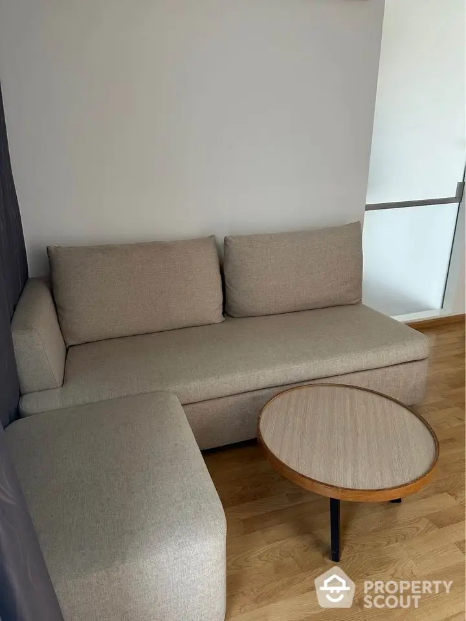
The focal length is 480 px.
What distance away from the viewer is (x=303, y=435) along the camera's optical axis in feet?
5.16

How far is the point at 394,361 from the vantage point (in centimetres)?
213

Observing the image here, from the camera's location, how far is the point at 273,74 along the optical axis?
7.72ft

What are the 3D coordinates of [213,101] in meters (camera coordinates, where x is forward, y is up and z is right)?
(2.30, 0.99, -0.09)

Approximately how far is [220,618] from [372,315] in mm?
1555

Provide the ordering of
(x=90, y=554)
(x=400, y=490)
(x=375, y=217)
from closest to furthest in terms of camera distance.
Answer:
(x=90, y=554), (x=400, y=490), (x=375, y=217)

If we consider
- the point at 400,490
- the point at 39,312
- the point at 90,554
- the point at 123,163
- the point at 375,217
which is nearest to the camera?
the point at 90,554

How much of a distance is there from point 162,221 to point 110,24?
0.87m

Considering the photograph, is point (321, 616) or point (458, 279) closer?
point (321, 616)

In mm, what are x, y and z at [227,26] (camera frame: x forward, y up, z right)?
(2209, 1302, -25)

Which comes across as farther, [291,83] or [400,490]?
[291,83]

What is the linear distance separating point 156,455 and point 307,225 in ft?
5.55

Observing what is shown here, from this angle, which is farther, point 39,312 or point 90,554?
point 39,312

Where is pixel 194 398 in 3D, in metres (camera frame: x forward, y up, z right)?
(1.84, -0.34, -0.15)

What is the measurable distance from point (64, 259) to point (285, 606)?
1.56 meters

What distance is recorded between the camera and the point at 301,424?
1.63 metres

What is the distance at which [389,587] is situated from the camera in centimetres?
144

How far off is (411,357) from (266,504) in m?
0.93

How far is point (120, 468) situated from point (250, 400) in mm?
718

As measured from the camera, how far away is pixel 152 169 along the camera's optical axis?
2.30m

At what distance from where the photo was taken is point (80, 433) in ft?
4.92

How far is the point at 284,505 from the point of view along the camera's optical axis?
1744mm

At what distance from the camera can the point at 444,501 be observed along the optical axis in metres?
1.77
